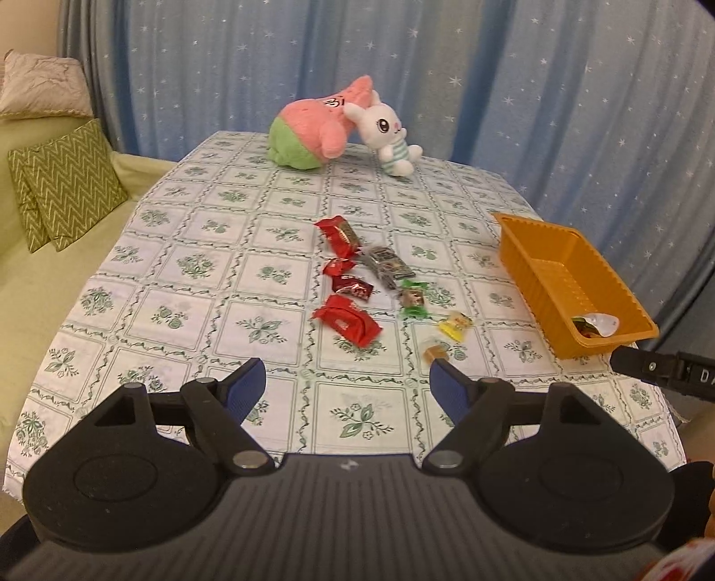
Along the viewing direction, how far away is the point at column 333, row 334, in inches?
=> 13.2
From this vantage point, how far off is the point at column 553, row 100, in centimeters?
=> 71.9
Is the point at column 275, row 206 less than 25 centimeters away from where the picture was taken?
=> Nope.
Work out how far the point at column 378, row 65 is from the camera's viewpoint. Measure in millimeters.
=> 772
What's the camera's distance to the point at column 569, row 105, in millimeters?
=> 708
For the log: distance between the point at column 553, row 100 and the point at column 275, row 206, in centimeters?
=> 83.8
